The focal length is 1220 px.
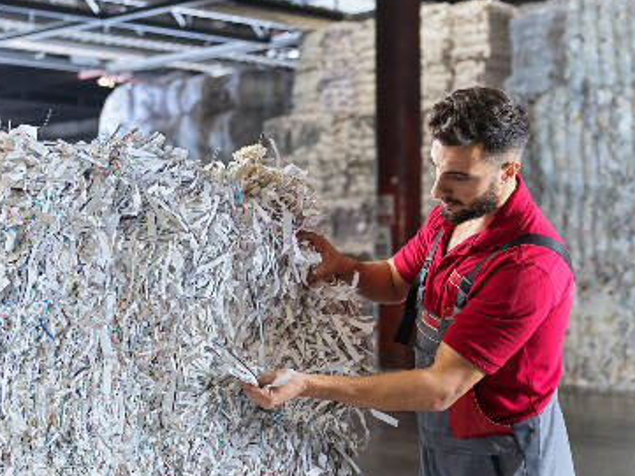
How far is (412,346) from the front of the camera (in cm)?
334

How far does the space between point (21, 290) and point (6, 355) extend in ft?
0.41

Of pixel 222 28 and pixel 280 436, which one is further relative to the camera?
pixel 222 28

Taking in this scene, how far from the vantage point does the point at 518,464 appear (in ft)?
9.18

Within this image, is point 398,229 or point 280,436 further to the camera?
point 398,229

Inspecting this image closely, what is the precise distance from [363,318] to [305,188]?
0.36 metres

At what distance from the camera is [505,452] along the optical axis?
9.21 ft

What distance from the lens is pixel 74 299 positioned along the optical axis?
7.85 ft

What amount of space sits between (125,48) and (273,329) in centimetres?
1823

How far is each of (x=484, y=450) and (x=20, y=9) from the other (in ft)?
50.9

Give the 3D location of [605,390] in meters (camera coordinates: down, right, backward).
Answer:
(1.41, 2.65, -11.08)

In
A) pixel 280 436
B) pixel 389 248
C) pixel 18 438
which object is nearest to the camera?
pixel 18 438

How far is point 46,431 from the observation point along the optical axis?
237cm

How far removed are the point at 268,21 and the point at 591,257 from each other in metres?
8.01

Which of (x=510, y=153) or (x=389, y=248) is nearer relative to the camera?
(x=510, y=153)

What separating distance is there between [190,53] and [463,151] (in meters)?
18.1

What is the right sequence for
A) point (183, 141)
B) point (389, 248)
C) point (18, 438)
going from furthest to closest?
point (183, 141) → point (389, 248) → point (18, 438)

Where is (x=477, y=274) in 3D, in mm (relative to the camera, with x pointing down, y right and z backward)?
(84, 364, -2760)

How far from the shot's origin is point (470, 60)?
12.9 m

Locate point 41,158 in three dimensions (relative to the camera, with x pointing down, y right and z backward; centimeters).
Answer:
(-15, -52, -233)

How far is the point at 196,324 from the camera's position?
101 inches

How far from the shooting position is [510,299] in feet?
8.71

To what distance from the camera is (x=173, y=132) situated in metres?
17.6
